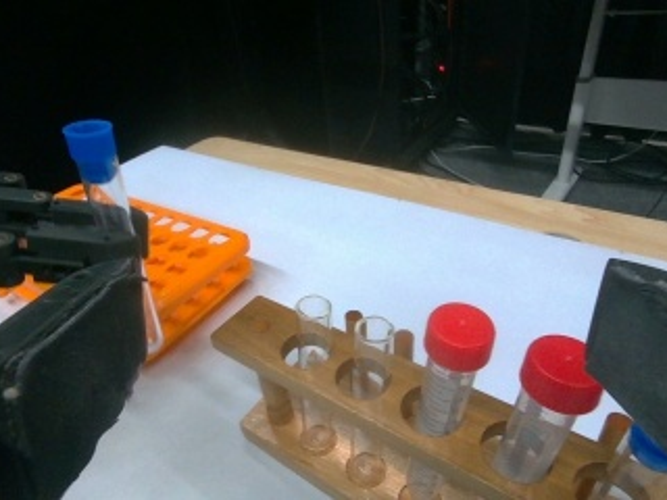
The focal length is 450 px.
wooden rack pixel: (288,344)
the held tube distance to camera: 16.6 cm
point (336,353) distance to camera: 19.7 cm
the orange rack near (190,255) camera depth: 34.2 cm
